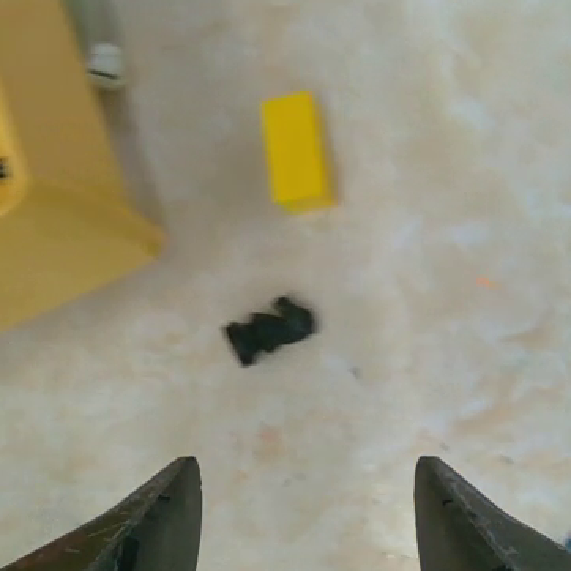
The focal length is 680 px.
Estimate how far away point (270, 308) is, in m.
0.347
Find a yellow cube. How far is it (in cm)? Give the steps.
Location: (294, 136)
Endpoints: (267, 158), (326, 148)
Apparent span = √((326 − 267)² + (158 − 148)²) = 60 px
Actual span ≈ 2.8 cm
Depth = focal length × actual span ÷ apparent span = 680 × 2.8 ÷ 60 = 31.7 cm
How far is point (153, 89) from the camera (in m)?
0.364
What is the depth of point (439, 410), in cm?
32.6
